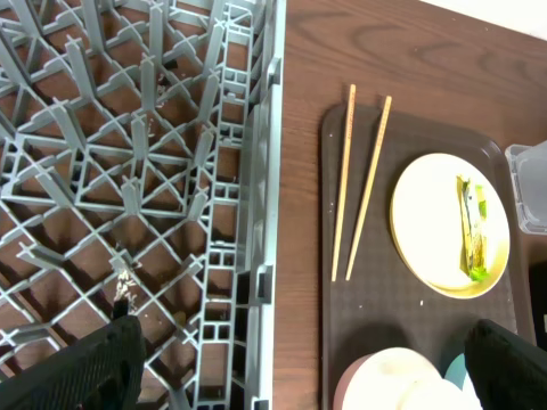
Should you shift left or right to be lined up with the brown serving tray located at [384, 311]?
right

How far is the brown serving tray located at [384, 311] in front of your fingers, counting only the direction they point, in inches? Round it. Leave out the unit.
10

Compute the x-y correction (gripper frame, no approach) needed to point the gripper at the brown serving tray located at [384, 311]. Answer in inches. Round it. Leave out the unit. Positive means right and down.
(3, 9)

